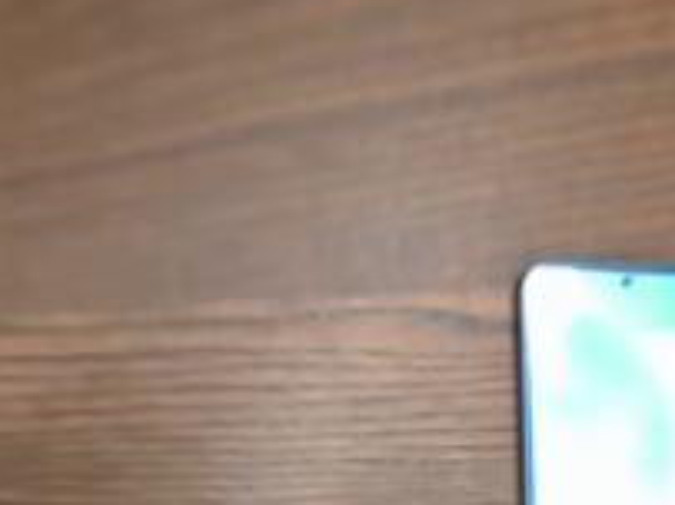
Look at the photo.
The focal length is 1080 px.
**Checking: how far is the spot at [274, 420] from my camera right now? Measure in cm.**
Around 35.9 cm.

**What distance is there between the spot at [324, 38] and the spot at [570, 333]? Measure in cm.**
Roughly 13.7 cm.

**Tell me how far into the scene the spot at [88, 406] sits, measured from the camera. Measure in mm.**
354 mm.

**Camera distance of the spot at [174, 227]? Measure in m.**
0.369 m.

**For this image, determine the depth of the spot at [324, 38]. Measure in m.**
0.390 m or so.

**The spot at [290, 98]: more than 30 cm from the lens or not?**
yes

